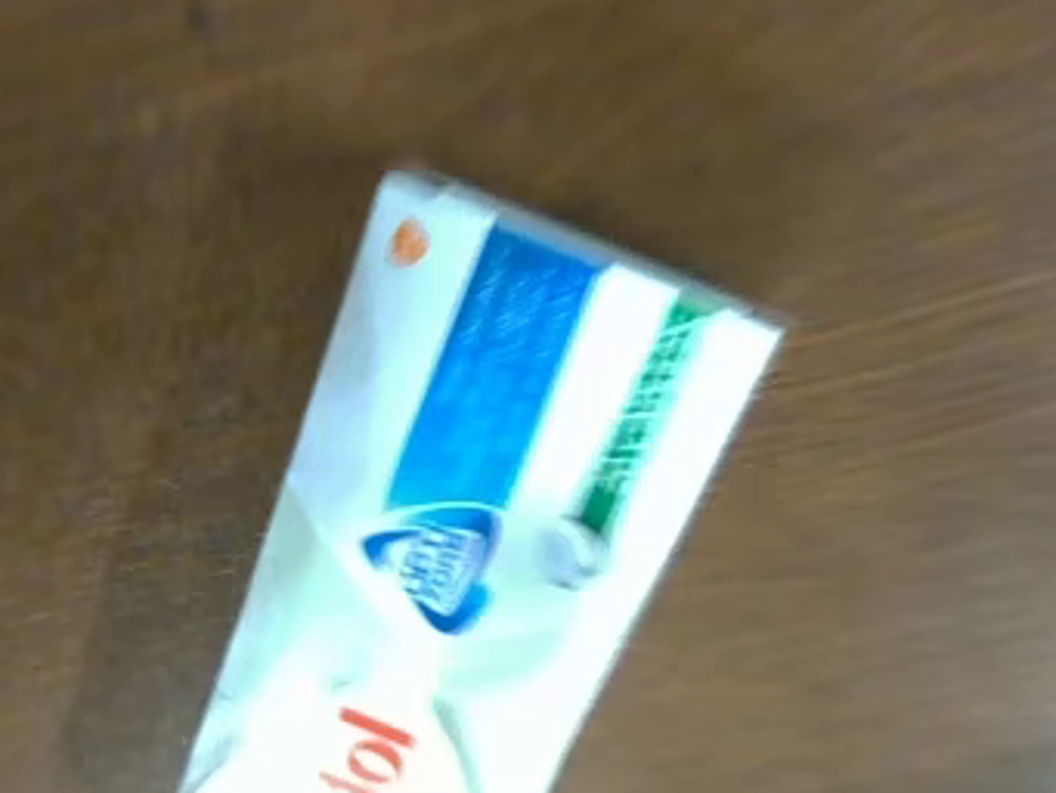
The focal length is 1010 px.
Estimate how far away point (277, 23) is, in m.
0.145
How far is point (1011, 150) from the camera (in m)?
0.137
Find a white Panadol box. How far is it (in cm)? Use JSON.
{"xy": [537, 370], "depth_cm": 12.3}
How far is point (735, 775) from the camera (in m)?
0.167
